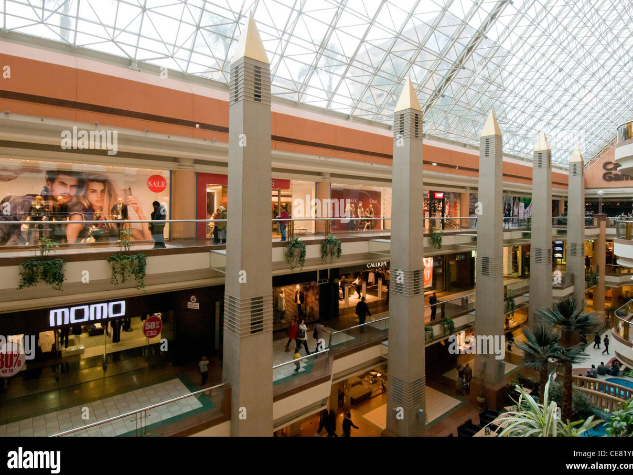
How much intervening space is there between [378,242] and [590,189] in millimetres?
47999

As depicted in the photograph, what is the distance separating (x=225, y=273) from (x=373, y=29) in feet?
60.6

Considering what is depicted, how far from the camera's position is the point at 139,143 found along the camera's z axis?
14159 mm

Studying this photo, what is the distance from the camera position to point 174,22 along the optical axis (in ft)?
54.0

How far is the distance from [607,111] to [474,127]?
74.6 ft

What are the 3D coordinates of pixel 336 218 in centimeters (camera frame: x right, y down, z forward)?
(88, -83, 1509)

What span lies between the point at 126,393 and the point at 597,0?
1541 inches

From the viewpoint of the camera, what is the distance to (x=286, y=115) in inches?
735

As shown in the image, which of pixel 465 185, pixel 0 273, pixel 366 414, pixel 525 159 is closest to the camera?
pixel 0 273

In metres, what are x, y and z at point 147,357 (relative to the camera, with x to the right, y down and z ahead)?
(-6.36, 4.51, 13.21)

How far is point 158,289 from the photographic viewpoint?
10.6m

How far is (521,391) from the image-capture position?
26.4ft

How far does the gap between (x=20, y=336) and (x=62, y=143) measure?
659 cm

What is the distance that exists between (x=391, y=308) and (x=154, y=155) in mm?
12292

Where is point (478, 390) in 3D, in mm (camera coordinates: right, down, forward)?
(8539, 8044, 18200)

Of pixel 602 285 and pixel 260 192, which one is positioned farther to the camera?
pixel 602 285

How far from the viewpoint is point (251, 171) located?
939cm

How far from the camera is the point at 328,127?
20.8 meters

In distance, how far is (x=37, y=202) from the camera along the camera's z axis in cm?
1312

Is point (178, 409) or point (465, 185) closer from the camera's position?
point (178, 409)

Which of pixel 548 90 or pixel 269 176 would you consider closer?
pixel 269 176

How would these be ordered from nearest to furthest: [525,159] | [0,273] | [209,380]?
[0,273] → [209,380] → [525,159]

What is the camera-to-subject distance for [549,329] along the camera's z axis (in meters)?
17.4
